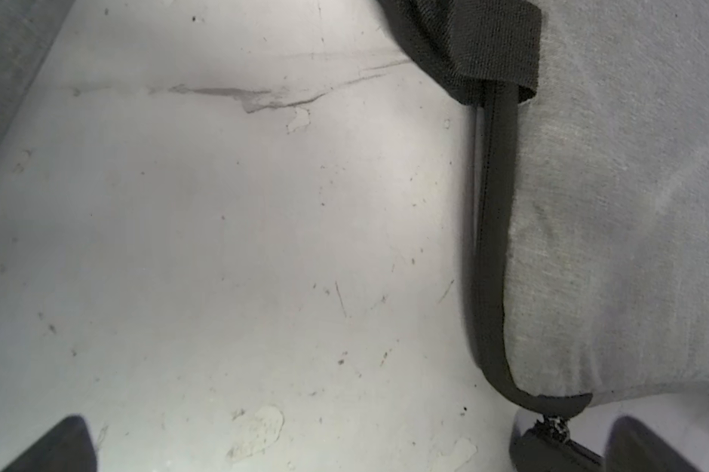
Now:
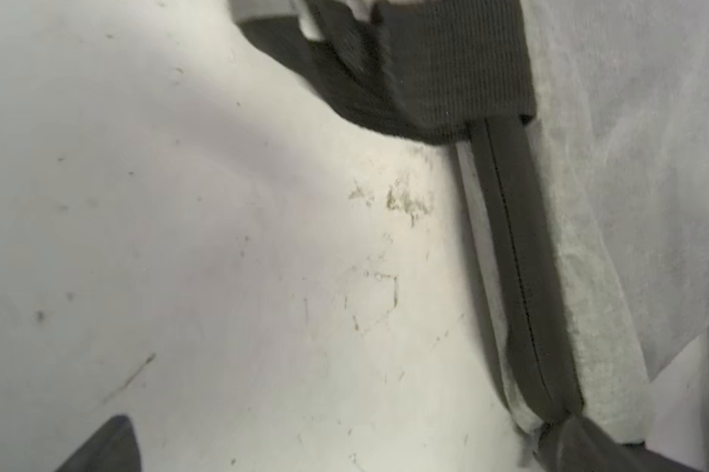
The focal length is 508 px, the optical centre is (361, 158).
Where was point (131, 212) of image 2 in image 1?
[440, 205]
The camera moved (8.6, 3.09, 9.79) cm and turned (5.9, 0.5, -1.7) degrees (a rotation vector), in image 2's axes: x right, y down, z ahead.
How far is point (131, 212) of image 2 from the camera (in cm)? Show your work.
Same point in image 1: (440, 205)
Lens distortion: small
With the camera's turn undone = (440, 205) rotated by (-5.9, -0.5, 1.7) degrees = (434, 261)
Disparity in x = 434 - 131 = 303 px
Pixels from centre = 434 - 361 = 73 px
Depth = (focal length * move right - pixels from centre * move ahead) / disparity = (508 * 8.6 - 73 * 9.79) / 303 = (4368.8 - 714.67) / 303 = 3654.13 / 303 = 12.1 cm
